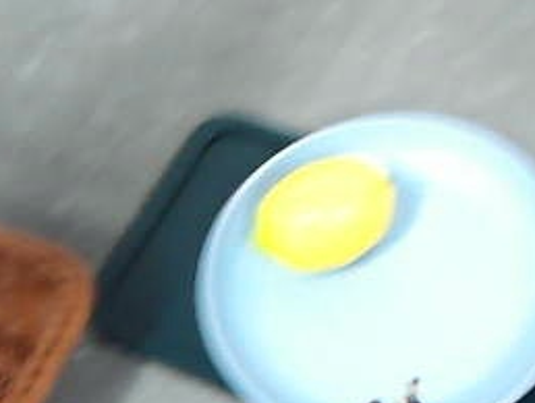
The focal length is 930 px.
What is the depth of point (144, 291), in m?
0.52
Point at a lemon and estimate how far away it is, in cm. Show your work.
Position in the image: (328, 210)
Edges: (279, 261), (376, 164)
Apparent size = sqrt((376 - 279)^2 + (261 - 164)^2) = 137 px
Actual size: about 7.2 cm
Depth = focal length * actual size / apparent size = 930 * 7.2 / 137 = 48.9 cm
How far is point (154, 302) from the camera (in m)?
0.52
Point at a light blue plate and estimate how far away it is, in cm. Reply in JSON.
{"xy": [463, 304], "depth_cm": 50.4}
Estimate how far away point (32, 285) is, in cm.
47.6
